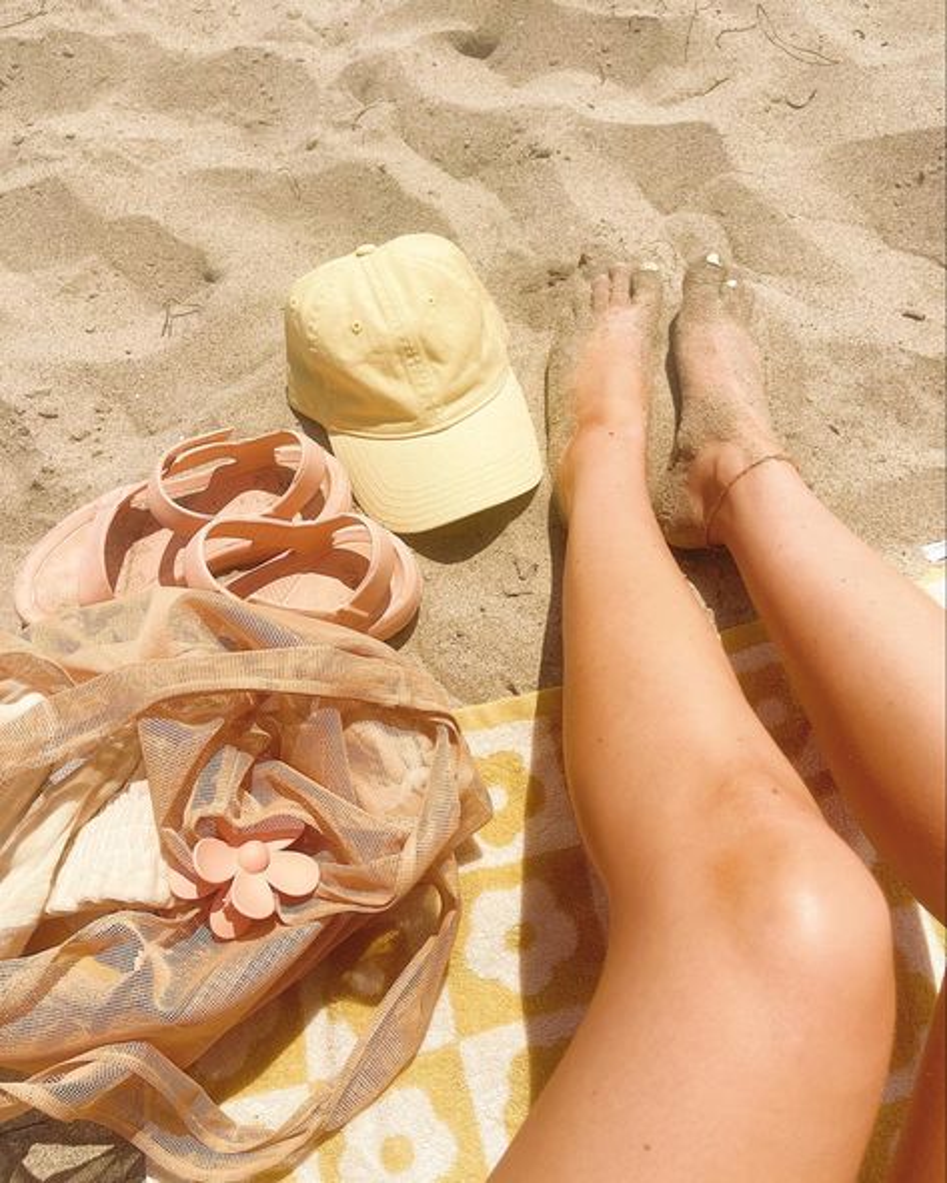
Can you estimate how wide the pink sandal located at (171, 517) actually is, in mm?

Probably around 87 mm.

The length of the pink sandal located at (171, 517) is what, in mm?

243 mm.

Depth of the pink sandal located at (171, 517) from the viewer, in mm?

958 mm, roughly.

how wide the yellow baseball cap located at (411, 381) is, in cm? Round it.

Approximately 21 cm.

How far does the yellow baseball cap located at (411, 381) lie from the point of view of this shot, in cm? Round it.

Maybe 100 cm.

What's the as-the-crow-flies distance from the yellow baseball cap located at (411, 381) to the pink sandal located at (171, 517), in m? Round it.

approx 0.20 m

